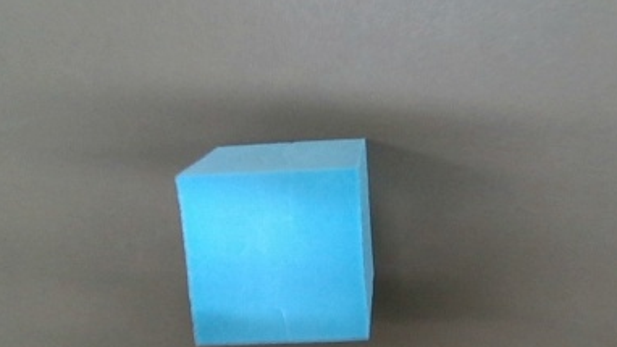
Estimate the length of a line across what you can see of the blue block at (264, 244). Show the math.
Real size ≈ 6.0 cm
Edges: (186, 249), (370, 238)
Size in pixels = √((370 − 186)² + (249 − 238)²) = 184 px
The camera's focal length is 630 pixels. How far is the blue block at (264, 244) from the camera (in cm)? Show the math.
Depth = focal length × real size ÷ size in pixels = 630 × 6.0 ÷ 184 = 20.5 cm
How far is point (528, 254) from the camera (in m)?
0.264
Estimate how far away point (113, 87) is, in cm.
26.0
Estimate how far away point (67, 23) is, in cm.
25.5
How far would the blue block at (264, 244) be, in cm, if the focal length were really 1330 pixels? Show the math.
Depth = focal length × real size ÷ size in pixels = 1330 × 6.0 ÷ 184 = 43.4 cm
